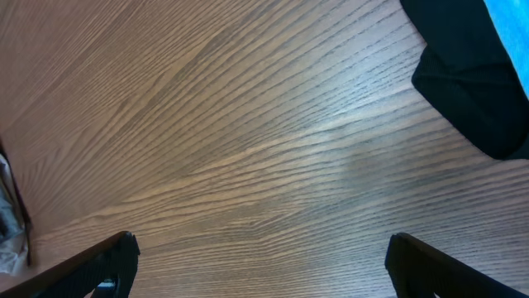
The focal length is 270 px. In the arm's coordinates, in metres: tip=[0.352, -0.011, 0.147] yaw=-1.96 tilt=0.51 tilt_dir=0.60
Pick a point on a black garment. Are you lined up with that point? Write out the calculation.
Black garment: pixel (465, 79)
Where the gripper would land: (338, 163)
Error right in the picture ≈ 0.083 m
Error up in the picture ≈ 0.067 m
Picture right, in the arm's axes = (cos(yaw), sin(yaw)) = (cos(-1.96), sin(-1.96)) = (-0.379, -0.925)
Picture up, in the arm's axes = (-sin(yaw), cos(yaw)) = (0.925, -0.379)
Move = error right × picture right + error up × picture up = 0.083 × (-0.379, -0.925) + 0.067 × (0.925, -0.379) = (0.031, -0.102) m
Goal = tip + move = (0.352, -0.011) + (0.031, -0.102) = (0.383, -0.113) m
Length of the move = √(0.031² + (-0.102)²) = 0.107 m
Lined up (within 0.02 m)? 0.107 ≥ 0.02, so no
